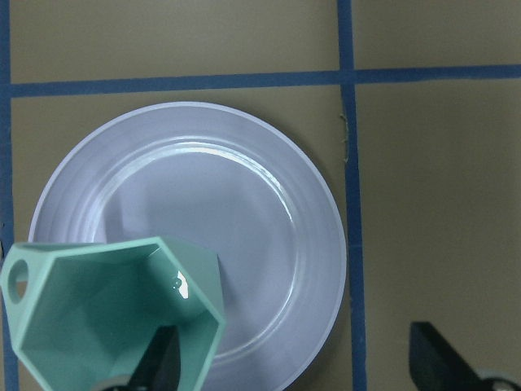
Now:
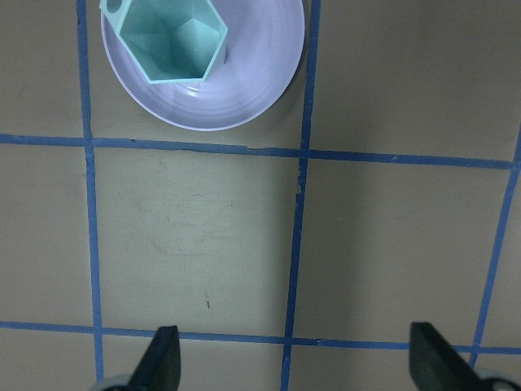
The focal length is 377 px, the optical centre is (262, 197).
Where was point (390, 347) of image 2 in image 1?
out of view
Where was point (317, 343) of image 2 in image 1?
out of view
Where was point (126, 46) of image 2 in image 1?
[32, 368]
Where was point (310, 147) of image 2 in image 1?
out of view
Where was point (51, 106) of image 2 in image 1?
out of view
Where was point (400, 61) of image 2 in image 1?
[493, 268]
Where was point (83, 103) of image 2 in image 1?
[5, 377]
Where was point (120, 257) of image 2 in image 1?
out of view
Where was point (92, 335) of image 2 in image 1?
out of view
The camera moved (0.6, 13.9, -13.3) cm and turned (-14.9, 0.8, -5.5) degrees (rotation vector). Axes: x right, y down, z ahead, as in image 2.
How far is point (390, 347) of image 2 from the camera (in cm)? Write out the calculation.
Same point in image 1: out of view, so can't triangulate
Estimated depth ~ 48.2 cm
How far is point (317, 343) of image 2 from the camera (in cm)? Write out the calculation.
Same point in image 1: out of view, so can't triangulate
Estimated depth ~ 48.1 cm
